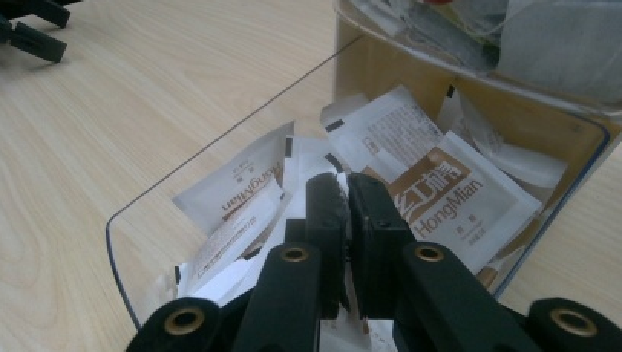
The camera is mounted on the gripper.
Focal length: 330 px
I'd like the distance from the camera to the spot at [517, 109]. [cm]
The spot at [517, 109] sits about 14.4 centimetres away.
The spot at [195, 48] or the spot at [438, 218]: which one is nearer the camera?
The spot at [438, 218] sits closer.
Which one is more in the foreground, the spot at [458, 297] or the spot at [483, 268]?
The spot at [458, 297] is the nearer one.
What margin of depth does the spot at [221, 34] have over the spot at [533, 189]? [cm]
The spot at [221, 34] is farther by 23.7 centimetres.
